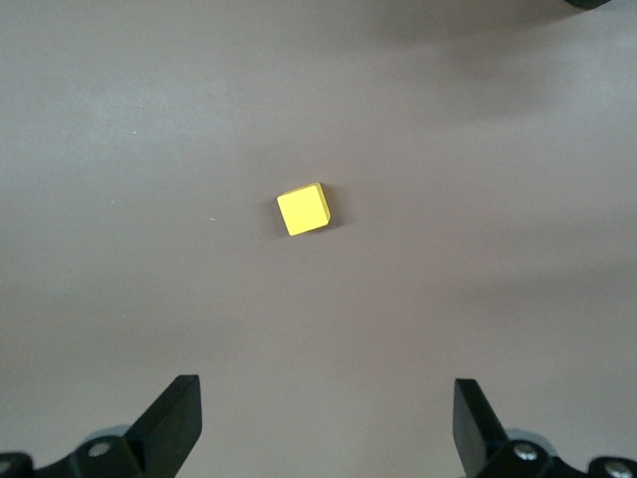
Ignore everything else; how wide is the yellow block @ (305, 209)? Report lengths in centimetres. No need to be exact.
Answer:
6 centimetres
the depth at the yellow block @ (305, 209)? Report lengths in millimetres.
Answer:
510 millimetres
